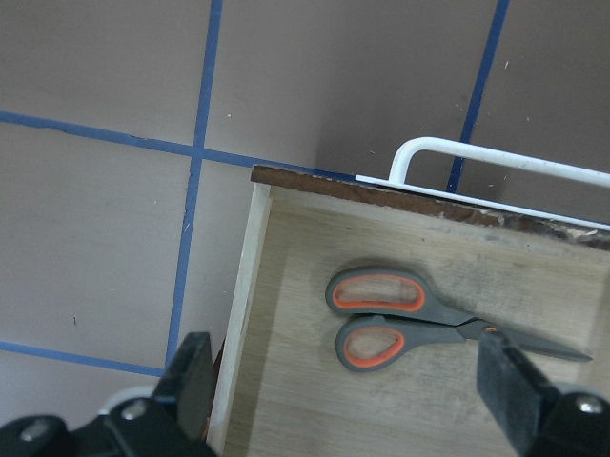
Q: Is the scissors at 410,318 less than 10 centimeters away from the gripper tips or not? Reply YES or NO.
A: NO
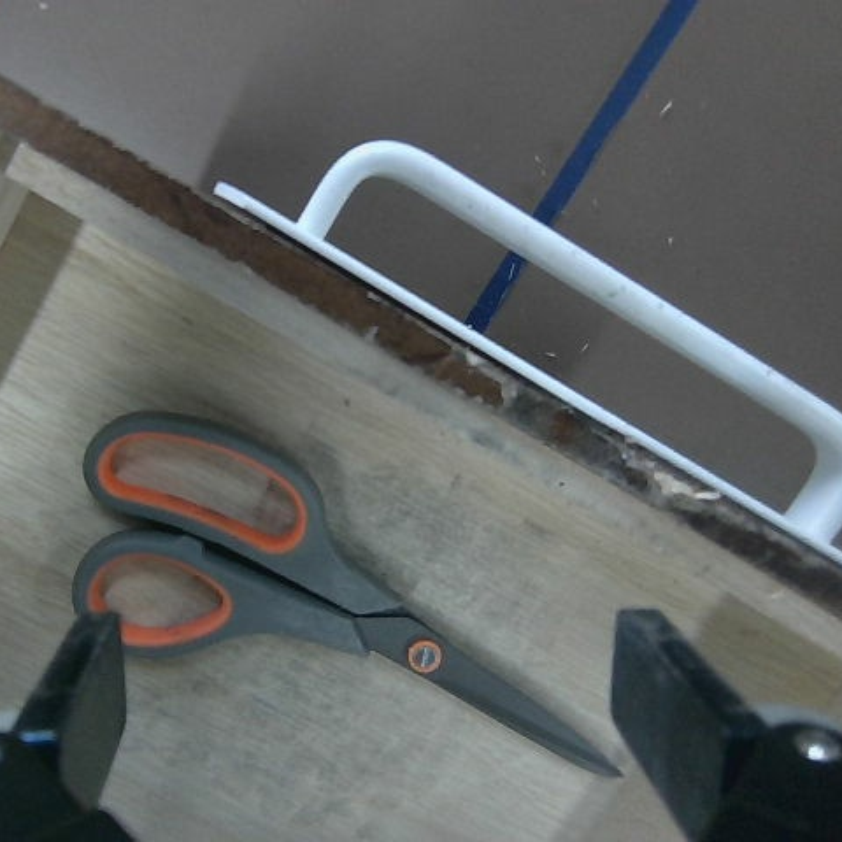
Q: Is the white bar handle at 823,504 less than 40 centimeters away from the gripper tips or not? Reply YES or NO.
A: YES
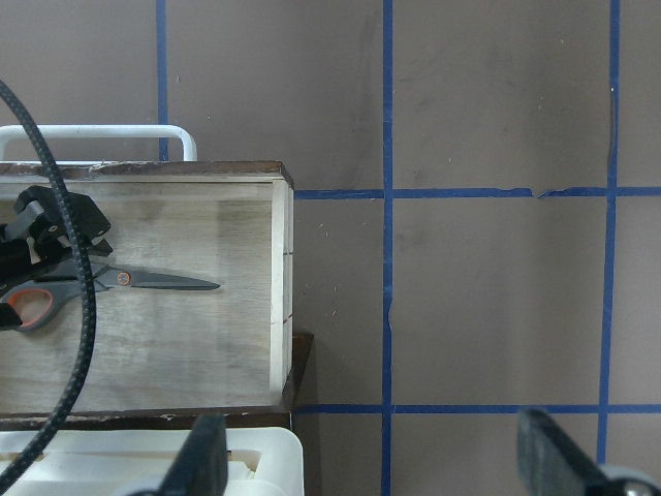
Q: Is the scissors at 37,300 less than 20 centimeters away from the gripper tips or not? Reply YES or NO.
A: NO
